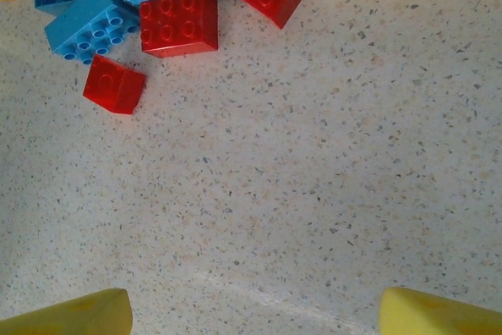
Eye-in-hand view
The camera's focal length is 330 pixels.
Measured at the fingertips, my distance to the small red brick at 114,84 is 193 millimetres.
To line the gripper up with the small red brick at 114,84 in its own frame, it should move 95 millimetres left and 32 millimetres up.
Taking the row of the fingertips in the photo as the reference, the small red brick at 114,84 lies above it.
